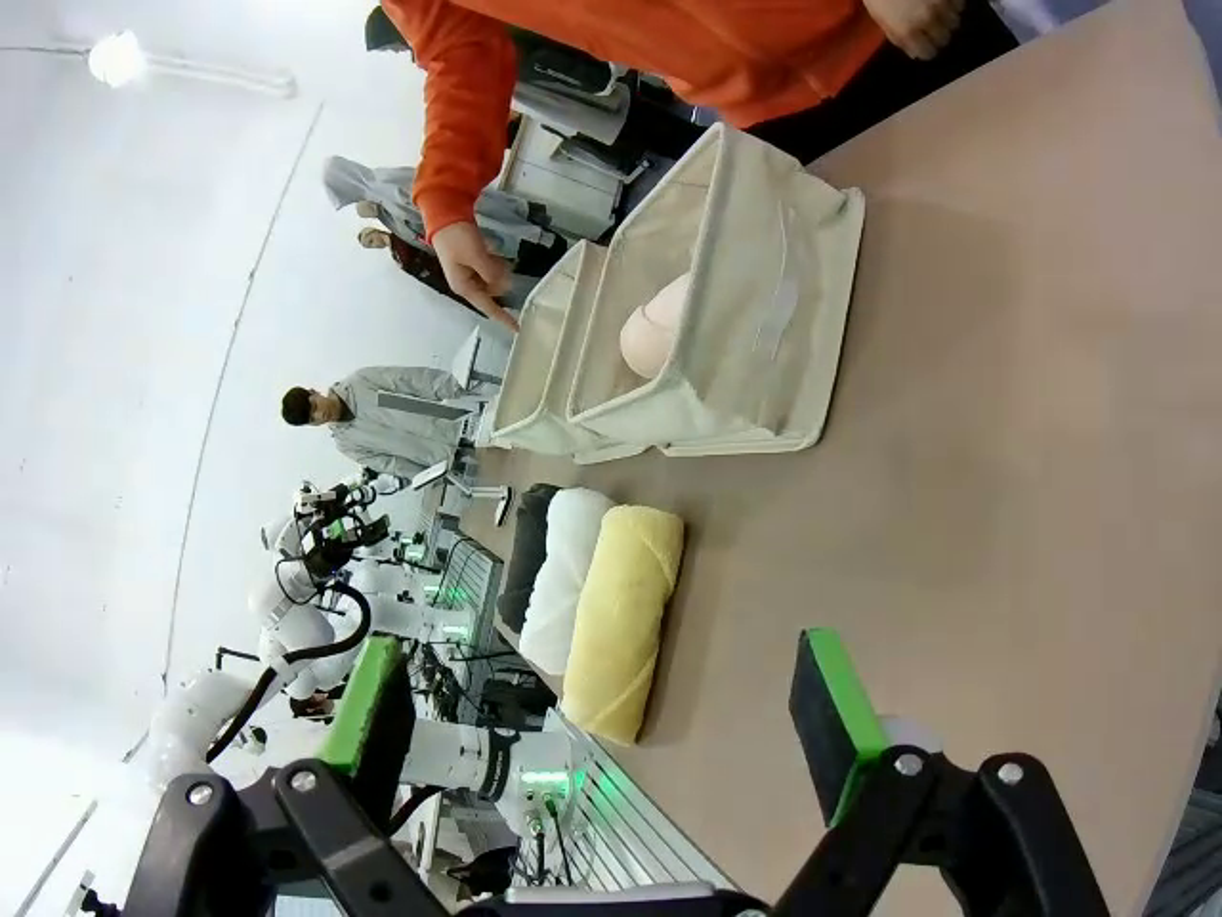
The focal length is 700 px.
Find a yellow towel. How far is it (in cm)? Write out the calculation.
Position in the image: (634, 572)
Edges: (594, 733), (647, 508)
Size in the image = sqrt((647 - 594)^2 + (733 - 508)^2) = 231 px
Real size: about 21.1 cm
Depth = focal length * real size / size in the image = 700 * 21.1 / 231 = 63.9 cm
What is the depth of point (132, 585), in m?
3.907
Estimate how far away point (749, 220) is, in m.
0.460
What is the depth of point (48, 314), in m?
3.725
